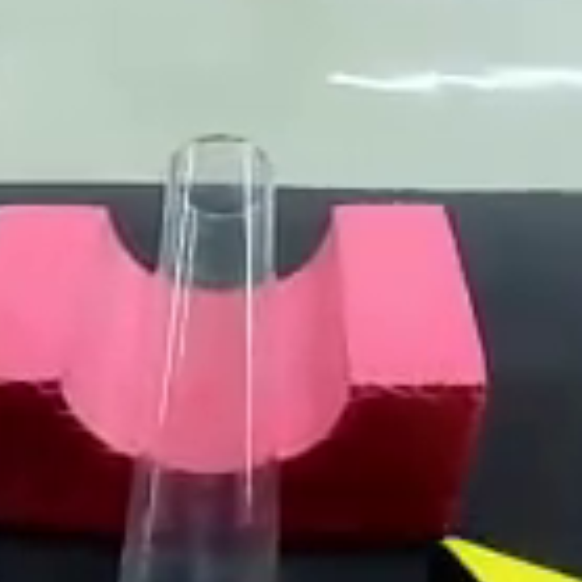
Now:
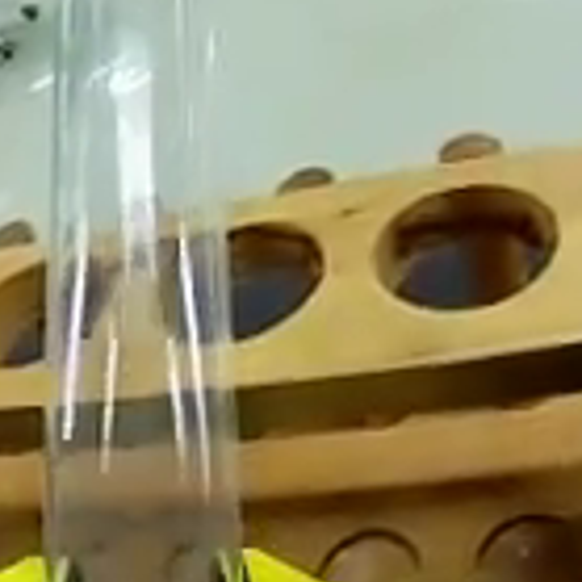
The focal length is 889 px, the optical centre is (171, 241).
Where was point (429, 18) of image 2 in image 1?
[202, 89]
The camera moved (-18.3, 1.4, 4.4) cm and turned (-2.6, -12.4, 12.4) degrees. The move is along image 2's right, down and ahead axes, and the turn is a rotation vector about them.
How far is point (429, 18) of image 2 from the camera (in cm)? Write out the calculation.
Match in image 1: (202, 89)
Lens distortion: too large to triangulate
Depth ≈ 205.4 cm
